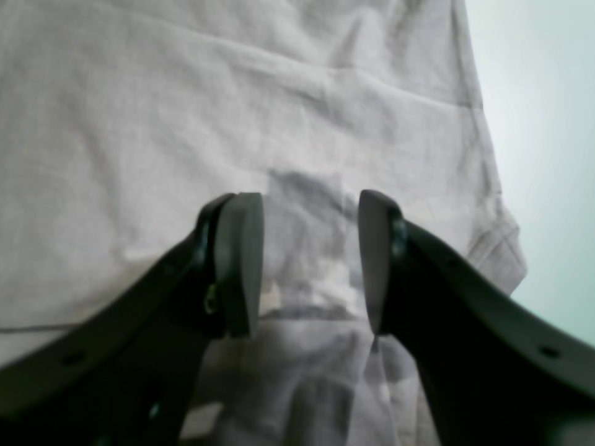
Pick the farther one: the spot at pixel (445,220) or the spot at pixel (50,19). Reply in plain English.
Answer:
The spot at pixel (445,220) lies farther out.
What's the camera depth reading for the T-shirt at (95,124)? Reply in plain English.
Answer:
About 156 mm from the camera.
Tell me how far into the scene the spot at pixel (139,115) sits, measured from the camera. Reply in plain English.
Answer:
160 mm, roughly.
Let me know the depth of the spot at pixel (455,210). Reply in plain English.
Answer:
The spot at pixel (455,210) sits about 199 mm away.
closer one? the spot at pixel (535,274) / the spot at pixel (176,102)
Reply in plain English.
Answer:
That's the spot at pixel (176,102).
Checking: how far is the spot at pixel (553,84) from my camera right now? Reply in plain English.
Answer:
226 mm from the camera.
